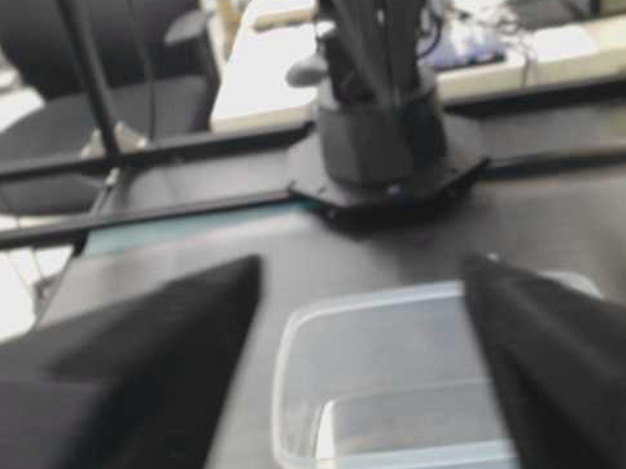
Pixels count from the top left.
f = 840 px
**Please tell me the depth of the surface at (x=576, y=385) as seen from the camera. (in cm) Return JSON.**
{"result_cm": 9.4}

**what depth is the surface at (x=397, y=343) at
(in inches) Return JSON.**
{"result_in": 21.7}

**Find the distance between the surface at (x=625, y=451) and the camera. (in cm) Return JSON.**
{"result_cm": 8.1}

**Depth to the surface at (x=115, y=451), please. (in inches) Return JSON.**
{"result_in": 3.6}

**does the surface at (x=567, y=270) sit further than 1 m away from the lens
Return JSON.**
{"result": false}

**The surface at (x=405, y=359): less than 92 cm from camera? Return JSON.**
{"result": true}

